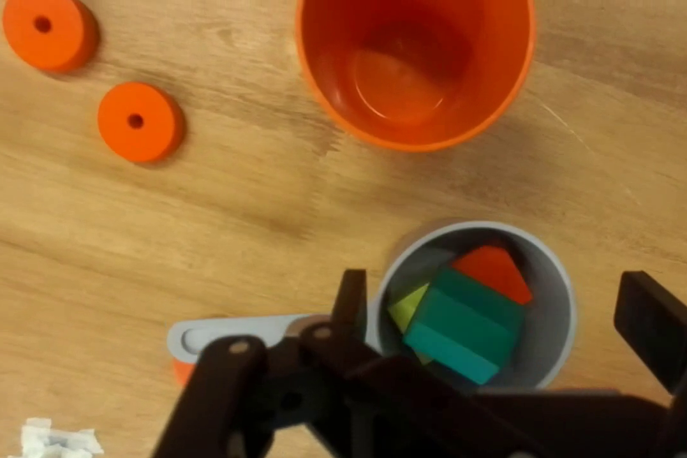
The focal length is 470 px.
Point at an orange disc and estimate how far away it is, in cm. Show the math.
Position in the image: (141, 125)
Edges: (123, 157), (157, 88)
Size in the image = √((157 - 123)² + (157 - 88)²) = 77 px
Real size ≈ 3.6 cm
Distance = focal length × real size / size in the image = 470 × 3.6 / 77 = 22.0 cm
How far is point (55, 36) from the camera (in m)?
0.210
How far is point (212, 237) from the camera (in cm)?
24.1
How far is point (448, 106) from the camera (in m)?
0.230
